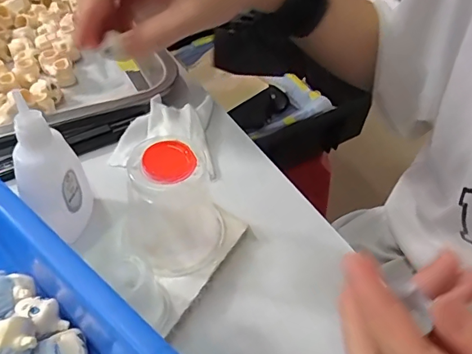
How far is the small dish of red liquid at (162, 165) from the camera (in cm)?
22.5
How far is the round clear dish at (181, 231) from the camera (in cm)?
27.3
